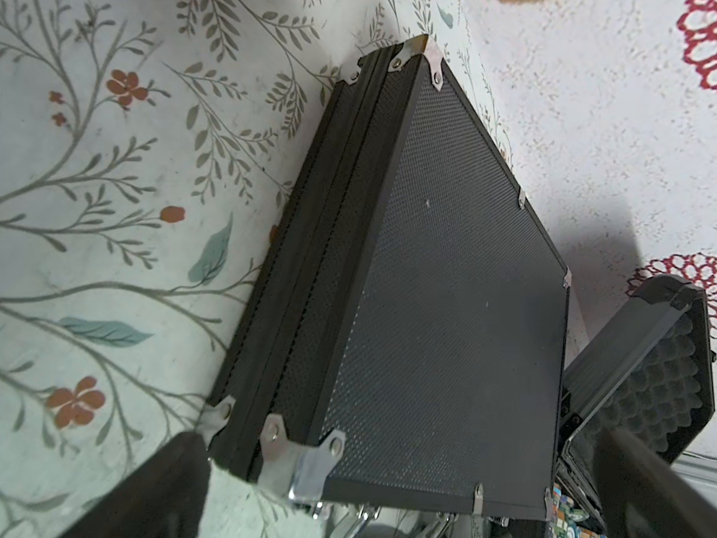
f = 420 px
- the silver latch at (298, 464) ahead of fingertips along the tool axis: 0.021 meters
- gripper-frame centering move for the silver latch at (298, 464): left: 0.036 meters; down: 0.037 meters
